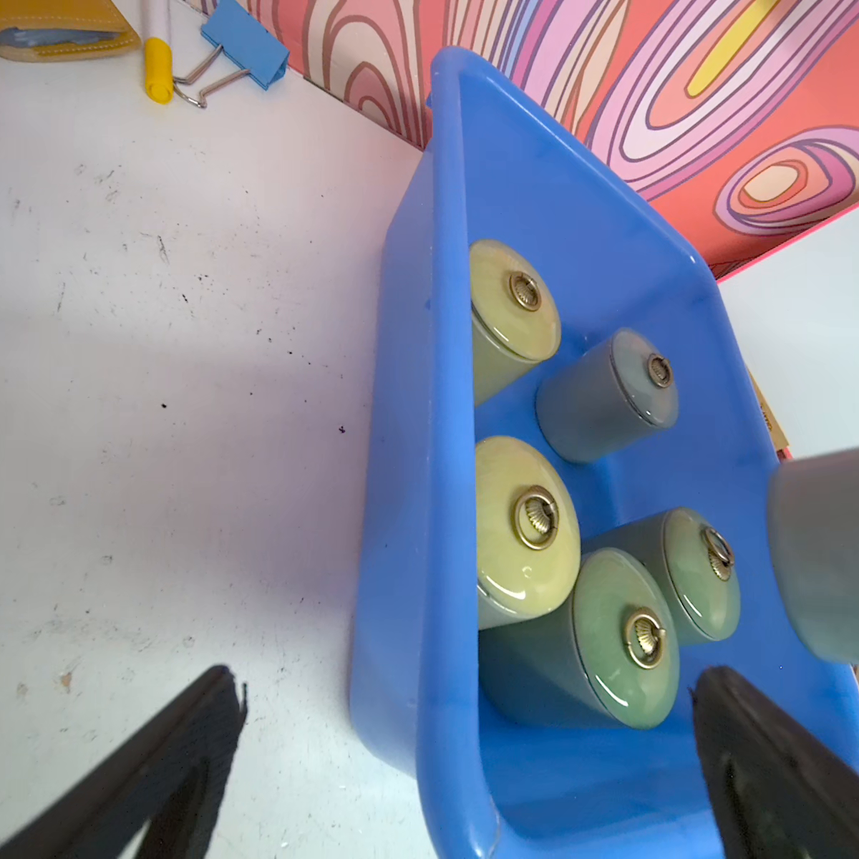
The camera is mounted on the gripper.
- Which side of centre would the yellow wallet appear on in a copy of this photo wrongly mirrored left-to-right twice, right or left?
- Left.
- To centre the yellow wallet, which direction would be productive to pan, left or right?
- Left.
